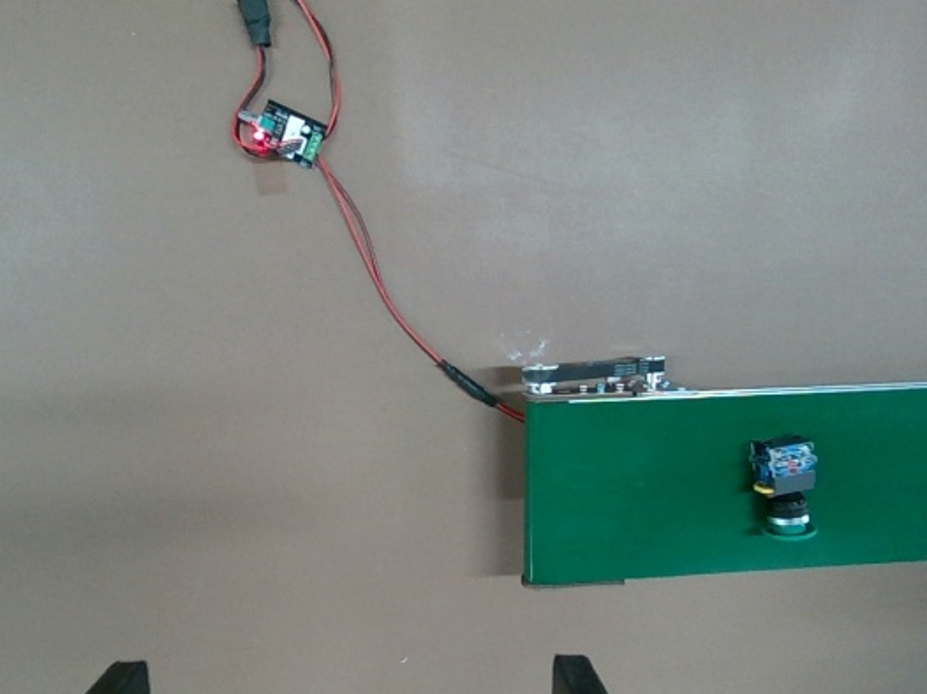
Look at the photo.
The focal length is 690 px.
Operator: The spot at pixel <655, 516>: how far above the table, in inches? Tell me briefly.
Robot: Relative to the table, the height of the spot at pixel <655, 516> is 2.7in.
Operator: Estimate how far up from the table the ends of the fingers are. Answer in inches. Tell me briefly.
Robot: To bring its tips level with the table, the hand must descend 16.5in.
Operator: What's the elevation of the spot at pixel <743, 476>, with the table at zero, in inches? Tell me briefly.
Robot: Relative to the table, the height of the spot at pixel <743, 476> is 2.7in.
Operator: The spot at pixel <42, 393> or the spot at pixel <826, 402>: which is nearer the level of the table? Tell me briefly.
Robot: The one that's lower is the spot at pixel <42, 393>.
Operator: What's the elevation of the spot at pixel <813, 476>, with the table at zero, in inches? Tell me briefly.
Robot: Measured up from the table, the spot at pixel <813, 476> is at 3.2in.
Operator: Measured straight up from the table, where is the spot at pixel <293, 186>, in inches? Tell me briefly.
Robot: The spot at pixel <293, 186> is 0.0in above the table.
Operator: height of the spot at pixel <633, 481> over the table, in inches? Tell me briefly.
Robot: The spot at pixel <633, 481> is 2.7in above the table.
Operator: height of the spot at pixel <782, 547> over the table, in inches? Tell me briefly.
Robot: Relative to the table, the height of the spot at pixel <782, 547> is 2.8in.
